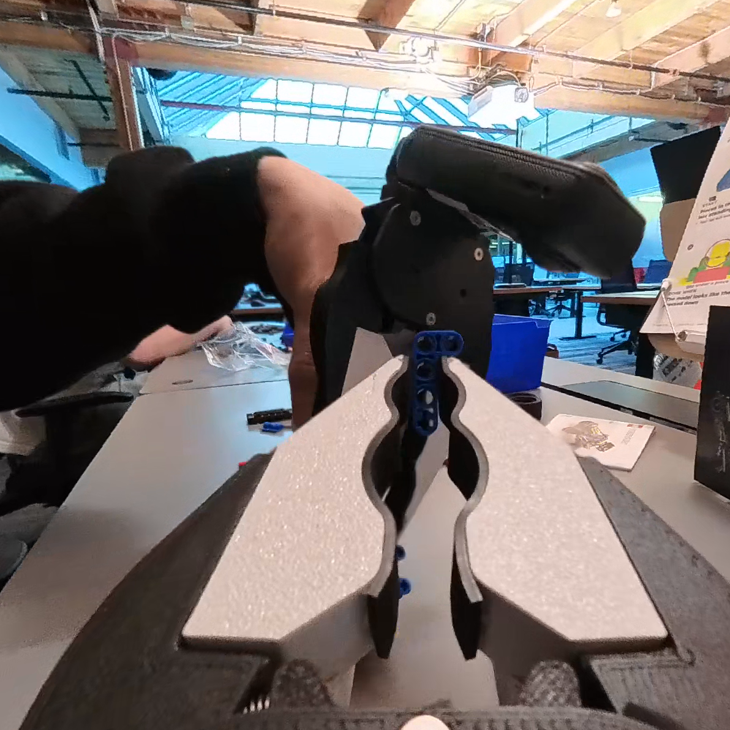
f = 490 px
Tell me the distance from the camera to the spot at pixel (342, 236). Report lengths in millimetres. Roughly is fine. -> About 249 mm.
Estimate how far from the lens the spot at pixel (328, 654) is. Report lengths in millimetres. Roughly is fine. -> Approximately 67 mm.
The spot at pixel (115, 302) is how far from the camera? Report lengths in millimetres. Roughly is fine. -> Approximately 295 mm.
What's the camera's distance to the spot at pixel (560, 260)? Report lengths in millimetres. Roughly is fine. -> It's 164 mm away.
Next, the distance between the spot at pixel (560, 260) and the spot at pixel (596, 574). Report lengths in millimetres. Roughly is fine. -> Close to 122 mm.
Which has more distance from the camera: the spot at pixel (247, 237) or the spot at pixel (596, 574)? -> I'd go with the spot at pixel (247, 237).
